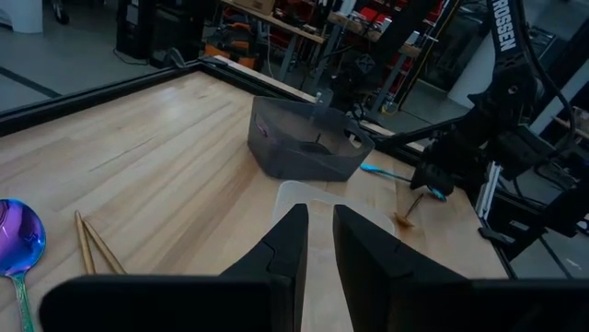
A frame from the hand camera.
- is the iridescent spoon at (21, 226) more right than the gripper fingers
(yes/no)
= No.
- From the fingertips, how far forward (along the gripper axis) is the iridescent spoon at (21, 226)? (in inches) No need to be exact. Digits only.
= 5
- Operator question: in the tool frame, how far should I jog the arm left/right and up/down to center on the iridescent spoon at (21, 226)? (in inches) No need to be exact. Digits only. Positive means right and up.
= -9, -3
